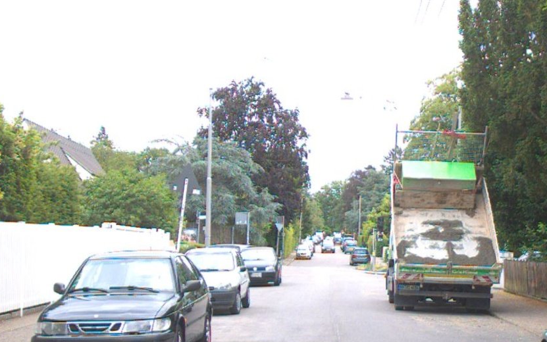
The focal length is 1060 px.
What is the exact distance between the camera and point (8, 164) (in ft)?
63.1

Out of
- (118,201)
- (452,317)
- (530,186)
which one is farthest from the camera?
(118,201)

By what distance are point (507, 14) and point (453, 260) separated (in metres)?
5.73

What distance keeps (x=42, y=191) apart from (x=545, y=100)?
11303 millimetres

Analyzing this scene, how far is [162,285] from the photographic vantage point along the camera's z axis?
14582 mm

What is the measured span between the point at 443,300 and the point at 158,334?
14.6 m

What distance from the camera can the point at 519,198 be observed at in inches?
1272

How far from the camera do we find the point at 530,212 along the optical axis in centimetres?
3207

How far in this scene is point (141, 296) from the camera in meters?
13.1

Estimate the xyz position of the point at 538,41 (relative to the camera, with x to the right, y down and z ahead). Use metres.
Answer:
(5.92, -2.76, 23.59)

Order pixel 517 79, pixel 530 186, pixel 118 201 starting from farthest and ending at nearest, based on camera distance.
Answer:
pixel 118 201 > pixel 530 186 > pixel 517 79

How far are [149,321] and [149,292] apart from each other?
3.79 ft

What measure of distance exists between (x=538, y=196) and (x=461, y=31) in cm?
461

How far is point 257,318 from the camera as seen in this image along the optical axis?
22222mm

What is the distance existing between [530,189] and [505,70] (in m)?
3.35

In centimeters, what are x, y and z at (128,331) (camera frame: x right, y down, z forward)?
(-164, 173, 1212)

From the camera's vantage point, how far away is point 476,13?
27.7 metres

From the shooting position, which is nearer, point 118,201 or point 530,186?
point 530,186

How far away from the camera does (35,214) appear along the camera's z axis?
70.1 ft

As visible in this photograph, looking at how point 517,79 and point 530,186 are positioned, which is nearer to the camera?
point 517,79

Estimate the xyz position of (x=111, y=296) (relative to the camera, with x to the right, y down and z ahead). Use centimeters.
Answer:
(-195, 145, 1298)

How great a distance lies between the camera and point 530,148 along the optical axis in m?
27.4
